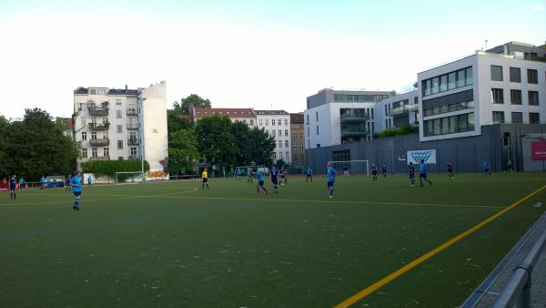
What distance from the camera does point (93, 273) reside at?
7.38 meters

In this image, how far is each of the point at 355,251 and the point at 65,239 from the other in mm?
7998

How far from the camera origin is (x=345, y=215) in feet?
47.8

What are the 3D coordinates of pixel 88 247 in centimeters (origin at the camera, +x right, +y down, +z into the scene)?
(-446, 226, 1008)

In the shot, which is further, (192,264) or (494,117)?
(494,117)

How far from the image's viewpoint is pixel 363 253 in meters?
8.17

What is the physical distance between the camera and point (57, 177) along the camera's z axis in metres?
68.3

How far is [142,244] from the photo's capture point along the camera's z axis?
10203 millimetres

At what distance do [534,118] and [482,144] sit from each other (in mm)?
10954

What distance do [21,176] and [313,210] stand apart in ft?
204

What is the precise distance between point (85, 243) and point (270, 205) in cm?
1027

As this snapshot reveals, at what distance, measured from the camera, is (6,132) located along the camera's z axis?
64.0 m

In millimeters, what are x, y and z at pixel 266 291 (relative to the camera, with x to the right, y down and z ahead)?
(-97, 1953, 5945)

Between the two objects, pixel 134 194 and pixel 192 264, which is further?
pixel 134 194

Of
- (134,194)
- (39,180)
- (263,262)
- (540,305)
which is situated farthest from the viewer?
(39,180)

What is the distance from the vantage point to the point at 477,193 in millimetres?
21312

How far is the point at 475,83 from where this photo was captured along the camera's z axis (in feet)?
177

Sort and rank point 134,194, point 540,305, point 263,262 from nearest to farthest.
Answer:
point 540,305, point 263,262, point 134,194

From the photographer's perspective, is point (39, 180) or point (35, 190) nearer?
point (35, 190)

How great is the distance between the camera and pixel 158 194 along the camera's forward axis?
3241 centimetres

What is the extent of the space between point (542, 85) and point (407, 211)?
5585 centimetres

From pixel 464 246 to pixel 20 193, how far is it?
1931 inches

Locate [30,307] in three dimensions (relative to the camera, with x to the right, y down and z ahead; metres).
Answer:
(-3.24, 2.05, 5.57)
